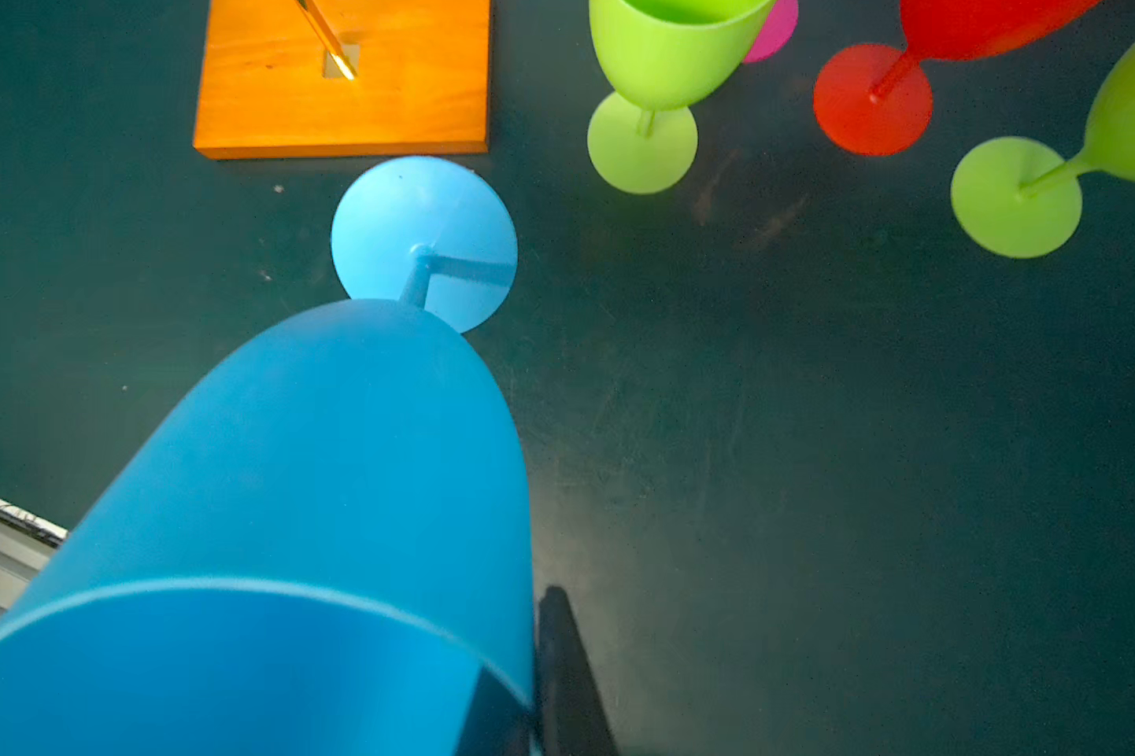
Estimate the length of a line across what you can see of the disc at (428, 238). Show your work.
True size ≈ 5.8 cm
Opposite edges: (337, 209), (515, 266)
Apparent size = √((515 - 337)² + (266 - 209)²) = 187 px
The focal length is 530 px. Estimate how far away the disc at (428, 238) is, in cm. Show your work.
Distance from the camera = focal length · true size / apparent size = 530 · 5.8 / 187 = 16.4 cm
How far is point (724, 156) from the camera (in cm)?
36.4
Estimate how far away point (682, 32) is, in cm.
20.8
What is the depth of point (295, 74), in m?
0.385
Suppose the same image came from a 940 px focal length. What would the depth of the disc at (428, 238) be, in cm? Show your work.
Distance from the camera = focal length · true size / apparent size = 940 · 5.8 / 187 = 29.2 cm
